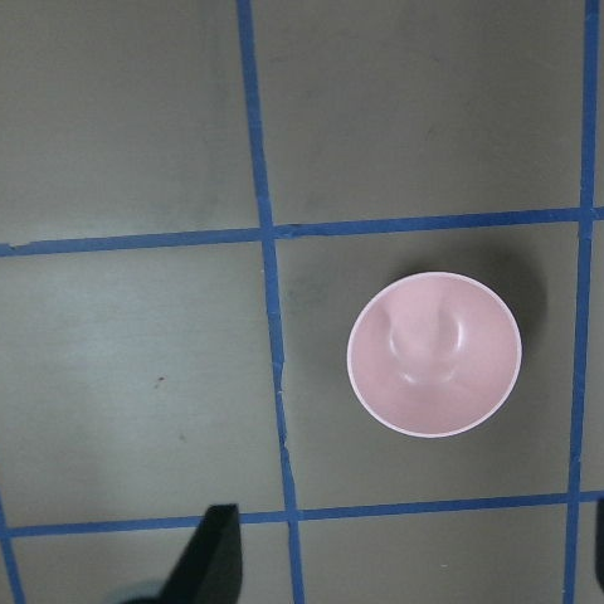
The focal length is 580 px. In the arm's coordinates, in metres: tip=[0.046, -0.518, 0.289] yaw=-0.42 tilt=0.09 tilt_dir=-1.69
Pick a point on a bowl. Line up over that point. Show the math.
Bowl: at (433, 355)
Where the gripper would land: (380, 312)
Error right in the picture ≈ 0.039 m
Error up in the picture ≈ -0.036 m
Picture right, in the arm's axes = (cos(yaw), sin(yaw)) = (cos(-0.42), sin(-0.42)) = (0.913, -0.408)
Picture up, in the arm's axes = (-sin(yaw), cos(yaw)) = (0.408, 0.913)
Move = error right × picture right + error up × picture up = 0.039 × (0.913, -0.408) + (-0.036) × (0.408, 0.913) = (0.021, -0.049) m
New position = tip + move = (0.046, -0.518) + (0.021, -0.049) = (0.067, -0.567) m
Distance to move = √(0.021² + (-0.049)²) = 0.053 m
Lined up to begin with (within 0.02 m)? 0.053 ≥ 0.02, so no
